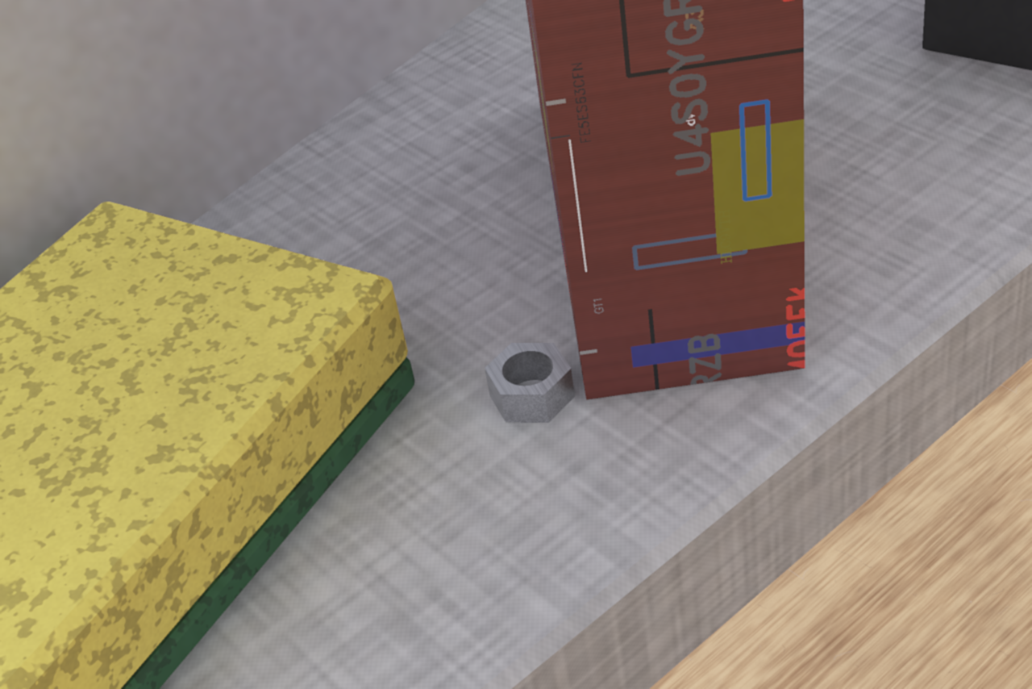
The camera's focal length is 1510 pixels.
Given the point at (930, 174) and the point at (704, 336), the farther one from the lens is the point at (930, 174).
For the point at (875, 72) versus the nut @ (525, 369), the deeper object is the point at (875, 72).
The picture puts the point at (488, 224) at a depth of 297 millimeters.
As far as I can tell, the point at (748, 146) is 224 millimeters from the camera.
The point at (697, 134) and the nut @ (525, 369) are 57 millimeters apart.
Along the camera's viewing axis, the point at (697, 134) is 222 millimeters out.
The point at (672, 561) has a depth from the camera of 231 millimeters.
